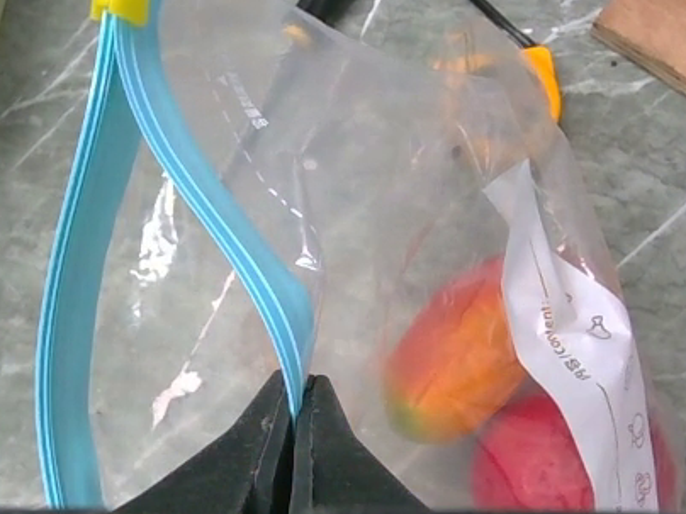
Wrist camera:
Given pixel x=554, y=329 and pixel x=78, y=77, the farther one from the lens is pixel x=78, y=77.
When pixel x=170, y=492 and pixel x=583, y=345 are compared by camera distance, the farther is pixel x=583, y=345.
Pixel x=396, y=21 sits 39.3 centimeters from the camera.
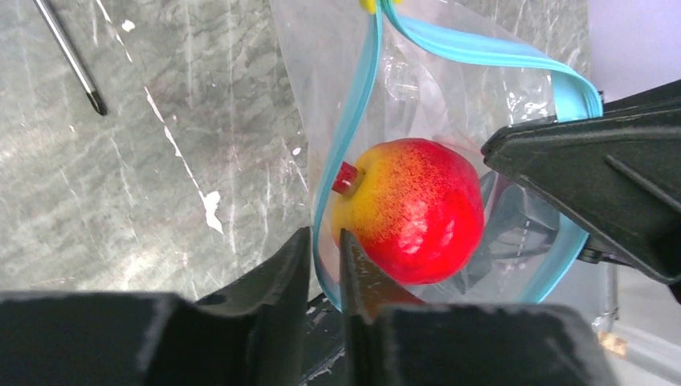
Given pixel x=107, y=47 and pixel x=278, y=227, the farther one from the lens is pixel x=278, y=227.
When pixel x=193, y=100 and pixel x=384, y=147 are compared by camera distance, the farther is pixel x=193, y=100.
Pixel x=155, y=63 sits 22.9 centimeters from the camera.
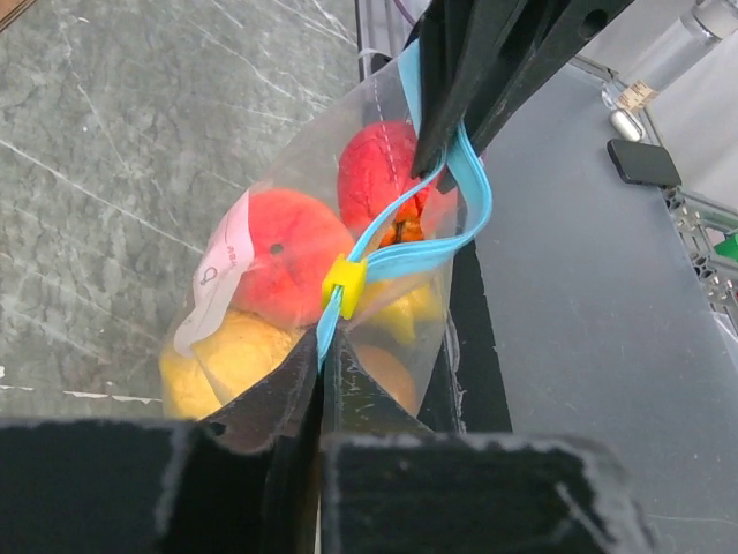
Given pixel x=646, y=167 and pixel x=296, y=55, the farther one from the lens is pixel x=646, y=167.
When pixel x=647, y=396 and pixel x=40, y=298 are compared by camera distance, the farther is pixel x=647, y=396.
Pixel x=313, y=223 sits 25.7 centimeters from the camera.
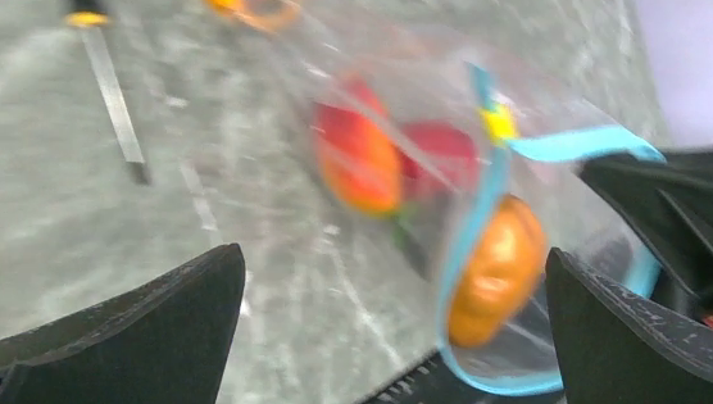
Given pixel x=223, y=205 and pixel x=507, y=326, the farther one from the lens is pixel x=223, y=205.
When pixel x=594, y=76 and pixel x=372, y=276 are compared by camera distance, the farther is pixel x=594, y=76.
Pixel x=704, y=175 sits 21.5 centimeters from the camera.
